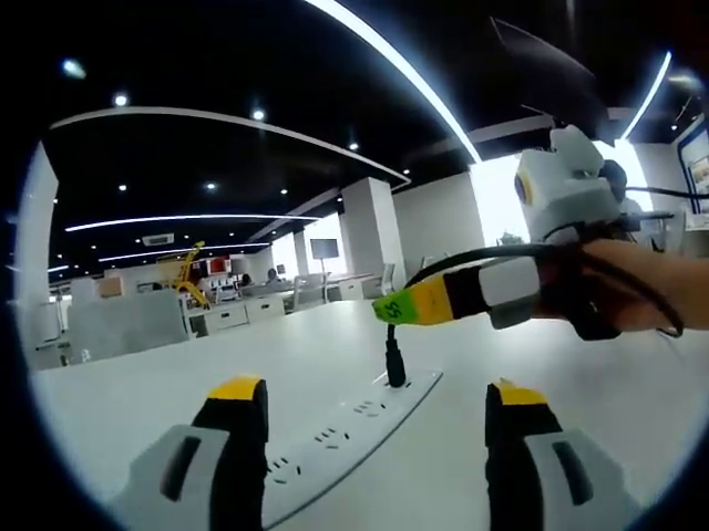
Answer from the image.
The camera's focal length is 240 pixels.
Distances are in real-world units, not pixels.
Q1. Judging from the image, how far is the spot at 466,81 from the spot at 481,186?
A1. About 254.2 cm.

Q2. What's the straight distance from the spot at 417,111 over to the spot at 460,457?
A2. About 351.0 cm.

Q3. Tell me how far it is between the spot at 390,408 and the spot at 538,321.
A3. About 26.0 cm.

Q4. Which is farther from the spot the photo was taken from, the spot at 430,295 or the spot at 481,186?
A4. The spot at 481,186.

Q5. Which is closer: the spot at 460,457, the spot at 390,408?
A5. The spot at 460,457.

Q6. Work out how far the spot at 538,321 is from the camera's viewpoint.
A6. About 27.7 cm.

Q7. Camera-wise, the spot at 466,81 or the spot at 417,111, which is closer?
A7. The spot at 466,81.

